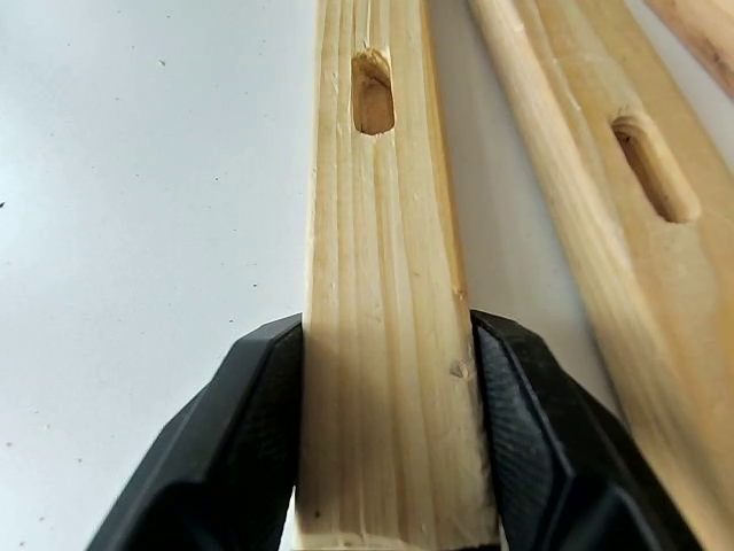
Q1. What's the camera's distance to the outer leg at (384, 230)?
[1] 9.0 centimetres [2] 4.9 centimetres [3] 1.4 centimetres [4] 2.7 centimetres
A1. 1

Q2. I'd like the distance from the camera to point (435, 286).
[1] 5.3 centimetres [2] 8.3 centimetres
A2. 2

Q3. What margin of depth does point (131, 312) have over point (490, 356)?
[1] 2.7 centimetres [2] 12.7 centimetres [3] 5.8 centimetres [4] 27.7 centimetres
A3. 1

